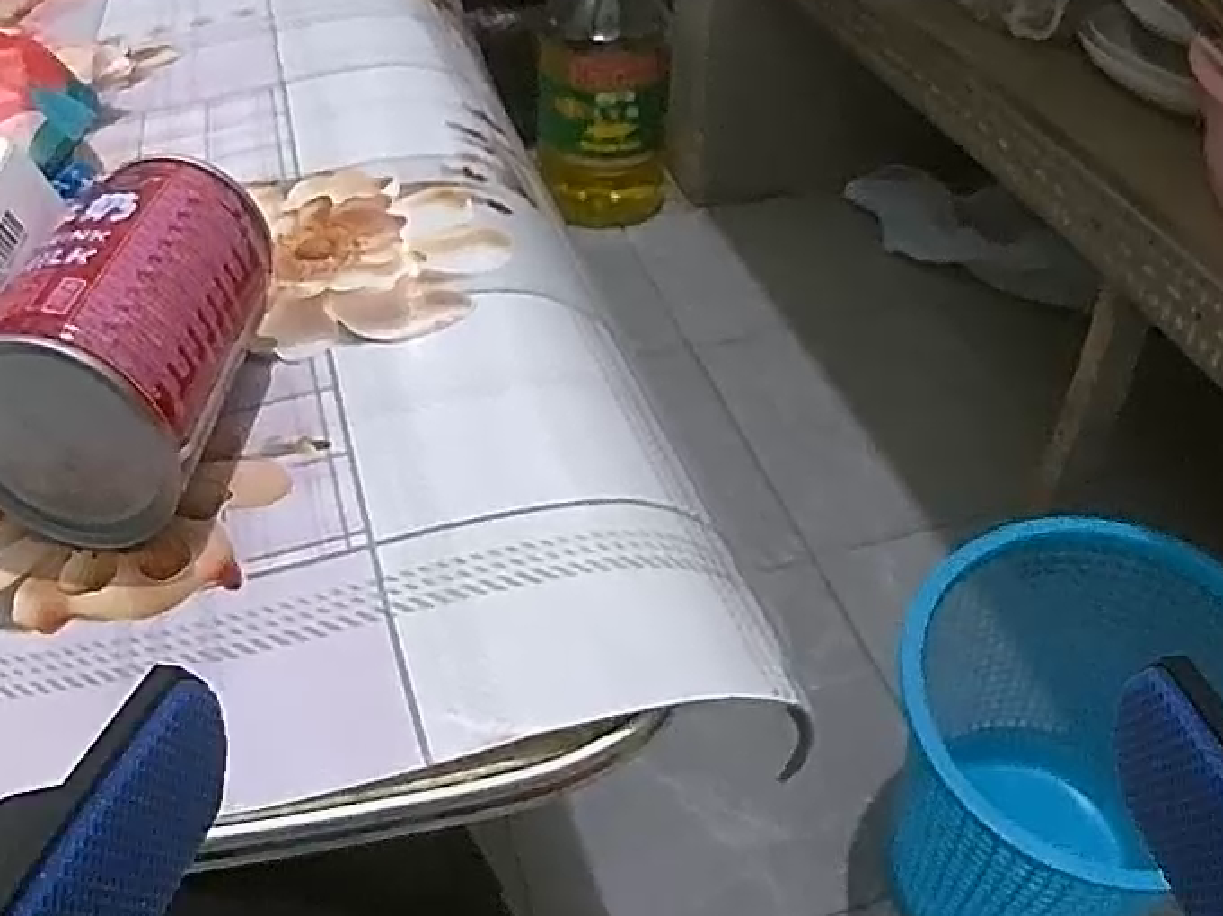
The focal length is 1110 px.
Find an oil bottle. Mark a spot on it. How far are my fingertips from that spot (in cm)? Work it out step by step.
Where the fingertips would meet: at (690, 684), depth ≈ 12.9 cm
Oil bottle: at (602, 44), depth ≈ 114.6 cm
Forward = object depth − fingertip depth = 114.6 − 12.9 = 101.7 cm
Right of the fingertips ≈ -8.5 cm
Down from the fingertips ≈ -39.5 cm
Straight-line distance = √(forward² + right² + down²) = √(101.7² + (-8.5)² + (-39.5)²) = 109.4 cm
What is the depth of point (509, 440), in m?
0.280
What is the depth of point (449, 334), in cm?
31.4
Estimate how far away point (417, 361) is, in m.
0.303
